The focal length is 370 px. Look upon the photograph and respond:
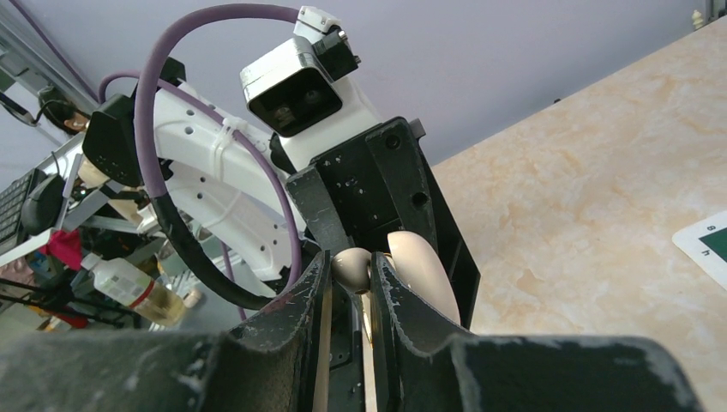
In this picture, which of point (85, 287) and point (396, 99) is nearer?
point (396, 99)

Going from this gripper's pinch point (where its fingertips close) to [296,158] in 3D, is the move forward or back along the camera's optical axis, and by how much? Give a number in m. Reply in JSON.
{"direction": "forward", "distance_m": 0.071}

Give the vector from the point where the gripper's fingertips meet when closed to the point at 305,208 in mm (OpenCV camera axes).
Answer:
(-27, -21, 48)

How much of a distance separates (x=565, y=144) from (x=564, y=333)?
0.313m

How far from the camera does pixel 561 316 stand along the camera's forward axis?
0.410 meters

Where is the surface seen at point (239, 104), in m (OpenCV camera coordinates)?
(-0.234, -0.196, 0.697)

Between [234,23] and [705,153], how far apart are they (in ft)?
2.276

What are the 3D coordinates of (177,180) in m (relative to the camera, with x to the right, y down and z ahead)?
(-0.203, -0.031, 0.404)

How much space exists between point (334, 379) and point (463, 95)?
1.798 feet

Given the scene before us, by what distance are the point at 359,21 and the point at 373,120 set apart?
0.492m

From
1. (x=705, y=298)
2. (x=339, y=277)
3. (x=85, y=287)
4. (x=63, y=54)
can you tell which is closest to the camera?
(x=339, y=277)

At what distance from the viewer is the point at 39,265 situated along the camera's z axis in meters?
2.687

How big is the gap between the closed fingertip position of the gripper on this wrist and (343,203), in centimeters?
6.6

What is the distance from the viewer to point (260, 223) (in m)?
0.475

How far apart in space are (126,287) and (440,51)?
78.0cm

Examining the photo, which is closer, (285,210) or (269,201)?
(285,210)

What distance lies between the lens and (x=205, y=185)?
0.423 m

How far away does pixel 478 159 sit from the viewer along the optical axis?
0.670 m

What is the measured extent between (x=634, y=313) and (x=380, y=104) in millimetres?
521

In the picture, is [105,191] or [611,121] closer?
[611,121]

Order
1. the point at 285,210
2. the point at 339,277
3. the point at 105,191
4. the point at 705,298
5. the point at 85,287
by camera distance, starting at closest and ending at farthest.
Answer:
the point at 339,277 → the point at 285,210 → the point at 705,298 → the point at 105,191 → the point at 85,287

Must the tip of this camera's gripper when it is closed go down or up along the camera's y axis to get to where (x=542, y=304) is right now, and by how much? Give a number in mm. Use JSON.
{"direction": "down", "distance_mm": 91}

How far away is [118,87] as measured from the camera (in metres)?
0.625

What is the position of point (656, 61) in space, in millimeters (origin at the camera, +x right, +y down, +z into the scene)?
(474, -238, 594)

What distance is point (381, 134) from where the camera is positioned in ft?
0.608

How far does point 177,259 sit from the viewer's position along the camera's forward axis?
101.2 cm

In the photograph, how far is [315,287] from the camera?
0.103m
